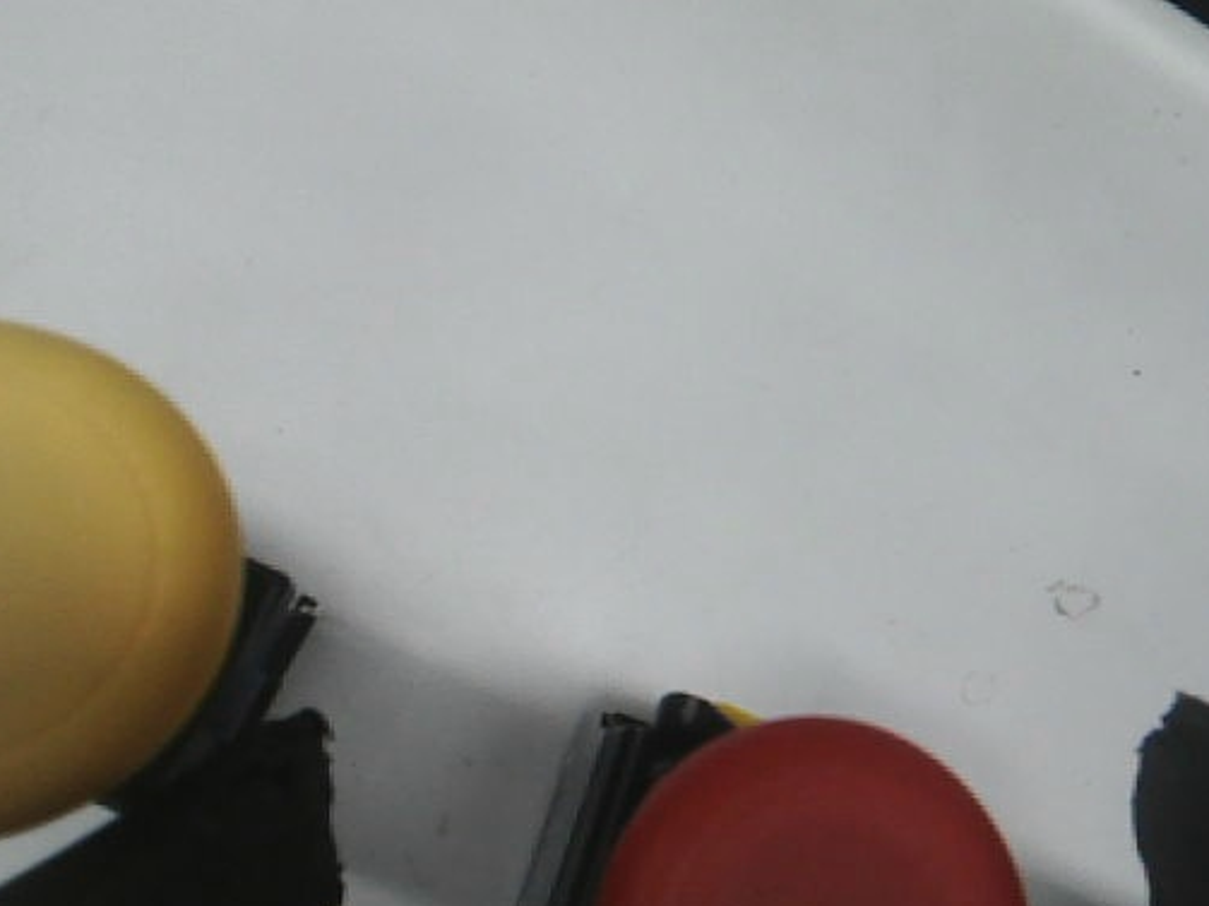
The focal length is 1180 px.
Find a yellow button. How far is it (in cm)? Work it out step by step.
Position in the image: (106, 551)
Edge pixels: (106, 359), (106, 791)
Size in pixels = 791 - 359 = 432 px
Physical size ≈ 3.3 cm
Depth = focal length * physical size / size in pixels = 1180 * 3.3 / 432 = 9.0 cm
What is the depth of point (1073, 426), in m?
0.202
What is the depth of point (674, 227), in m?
0.188
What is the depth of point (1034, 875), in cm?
18.5
